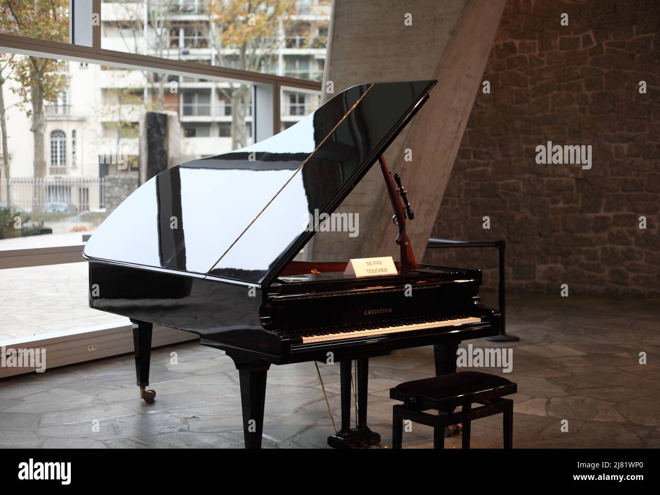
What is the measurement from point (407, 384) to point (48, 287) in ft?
11.8

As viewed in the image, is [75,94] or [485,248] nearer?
[75,94]

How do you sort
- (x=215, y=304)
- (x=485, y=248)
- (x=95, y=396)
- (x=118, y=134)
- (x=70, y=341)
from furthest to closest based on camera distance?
(x=485, y=248)
(x=118, y=134)
(x=70, y=341)
(x=95, y=396)
(x=215, y=304)

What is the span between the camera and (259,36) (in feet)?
26.0

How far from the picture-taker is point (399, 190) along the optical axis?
3.61m

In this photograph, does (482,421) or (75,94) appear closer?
(482,421)

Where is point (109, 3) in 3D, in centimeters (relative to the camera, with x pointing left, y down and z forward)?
(191, -210, 647)

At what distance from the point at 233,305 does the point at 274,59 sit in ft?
17.6

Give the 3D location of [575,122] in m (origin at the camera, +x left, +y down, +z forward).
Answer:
(-3.00, -1.52, 9.13)

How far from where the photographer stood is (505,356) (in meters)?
5.98

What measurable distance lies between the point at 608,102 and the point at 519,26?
1.46 metres

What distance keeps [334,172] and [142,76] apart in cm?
693

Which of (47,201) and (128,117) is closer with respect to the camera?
(47,201)

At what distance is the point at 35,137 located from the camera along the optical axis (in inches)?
225

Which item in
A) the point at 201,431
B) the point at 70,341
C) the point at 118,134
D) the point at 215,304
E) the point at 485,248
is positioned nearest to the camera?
the point at 215,304

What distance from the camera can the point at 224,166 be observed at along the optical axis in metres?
4.06

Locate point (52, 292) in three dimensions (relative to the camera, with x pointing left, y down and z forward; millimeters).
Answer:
(2129, 346, 5748)

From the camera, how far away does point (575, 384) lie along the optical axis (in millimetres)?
5092

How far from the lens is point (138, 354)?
4.67 metres

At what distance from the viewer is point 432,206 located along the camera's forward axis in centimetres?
581

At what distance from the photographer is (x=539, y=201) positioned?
933 cm

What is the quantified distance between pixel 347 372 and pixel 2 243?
3082 millimetres

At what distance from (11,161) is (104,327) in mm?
1455
